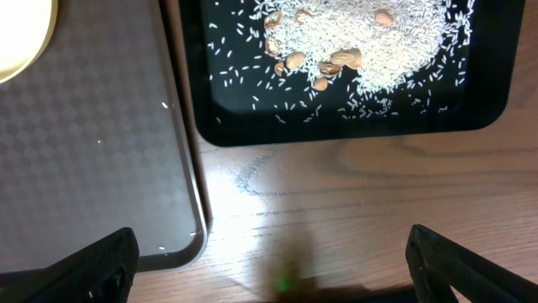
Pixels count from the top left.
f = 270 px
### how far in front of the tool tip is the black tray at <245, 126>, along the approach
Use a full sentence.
Moving straight along its axis, the tool tip reaches the level of the black tray at <245, 126> after 18.9 cm.

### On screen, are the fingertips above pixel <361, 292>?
Yes.

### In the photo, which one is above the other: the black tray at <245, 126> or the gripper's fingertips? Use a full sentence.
In the photo, the black tray at <245, 126> is above the gripper's fingertips.

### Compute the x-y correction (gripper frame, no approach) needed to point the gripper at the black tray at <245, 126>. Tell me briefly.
Go 2.2 cm to the left and 2.2 cm down.

